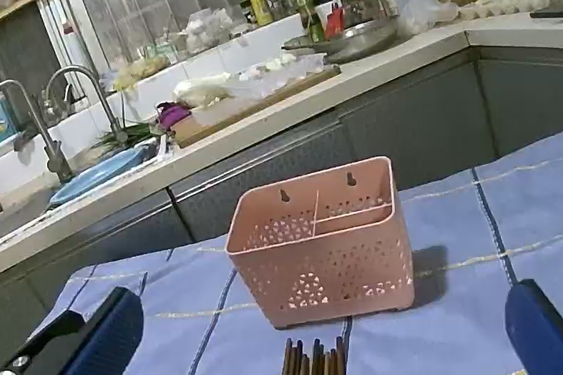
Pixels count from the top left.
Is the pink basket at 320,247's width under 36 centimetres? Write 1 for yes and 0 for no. 1
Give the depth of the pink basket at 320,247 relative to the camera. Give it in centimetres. 37.8 centimetres
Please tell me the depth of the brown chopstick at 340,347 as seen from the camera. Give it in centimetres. 37.8 centimetres
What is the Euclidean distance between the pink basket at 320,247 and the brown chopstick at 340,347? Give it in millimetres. 97 millimetres
